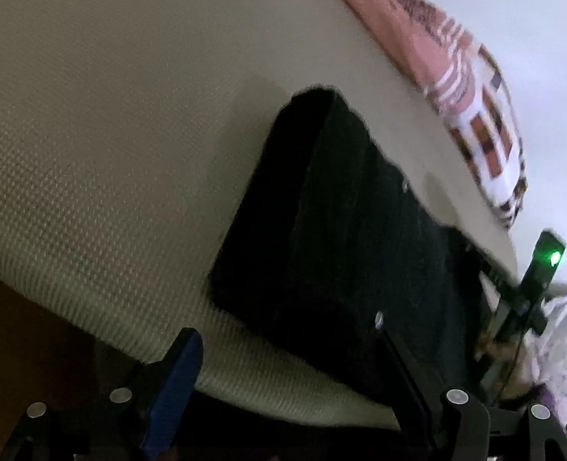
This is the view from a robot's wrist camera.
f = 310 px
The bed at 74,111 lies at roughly 13.1 cm from the camera.
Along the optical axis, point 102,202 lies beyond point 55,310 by 2.3 cm.
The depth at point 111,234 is 13.4 cm.
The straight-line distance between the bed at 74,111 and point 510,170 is 75.1 cm.
